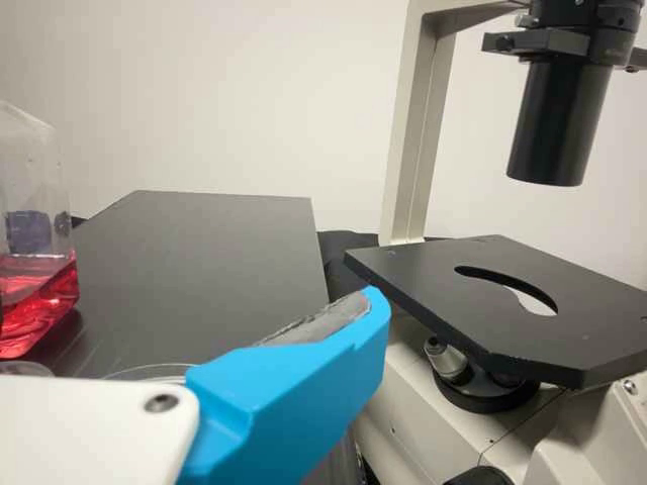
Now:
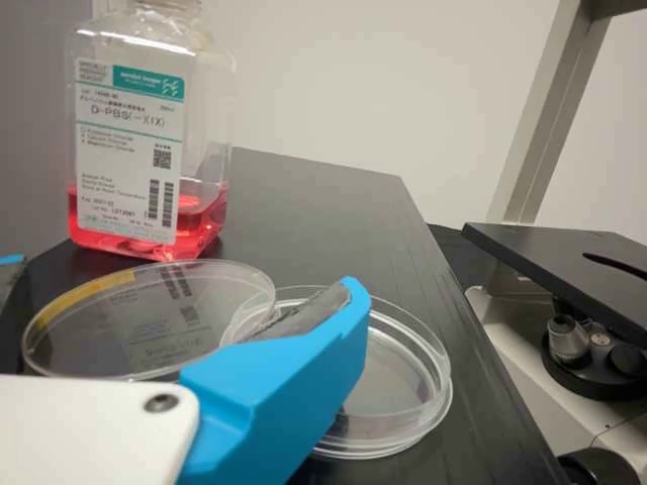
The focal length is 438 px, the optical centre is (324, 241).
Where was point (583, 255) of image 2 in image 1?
[455, 269]
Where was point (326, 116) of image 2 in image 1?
[243, 140]
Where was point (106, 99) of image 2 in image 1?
out of view
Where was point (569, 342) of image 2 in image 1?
[446, 360]
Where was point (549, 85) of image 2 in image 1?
[408, 105]
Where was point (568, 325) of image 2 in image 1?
[440, 345]
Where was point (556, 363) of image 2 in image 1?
[442, 380]
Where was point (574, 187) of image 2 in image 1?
[491, 179]
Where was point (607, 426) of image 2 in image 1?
[491, 441]
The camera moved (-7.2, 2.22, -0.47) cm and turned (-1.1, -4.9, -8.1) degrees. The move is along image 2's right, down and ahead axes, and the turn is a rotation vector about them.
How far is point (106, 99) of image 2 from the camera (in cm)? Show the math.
Match in image 1: out of view, so can't triangulate
Estimated depth: about 23.5 cm
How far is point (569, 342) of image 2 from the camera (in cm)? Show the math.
Match in image 1: (446, 360)
Lens distortion: small
Corrected for the turn = (446, 360) rotated by (1.1, 4.9, 8.1) degrees = (469, 373)
Disparity in x = 469 - 569 = -100 px
Pixels from centre = 469 - 324 = 145 px
Depth = (focal length * move right - pixels from centre * move ahead) / disparity = (438 * (-7.2) - 145 * (-0.47)) / (-100) = (-3153.6 - (-68.15)) / (-100) = -3085.45 / (-100) = 30.9 cm
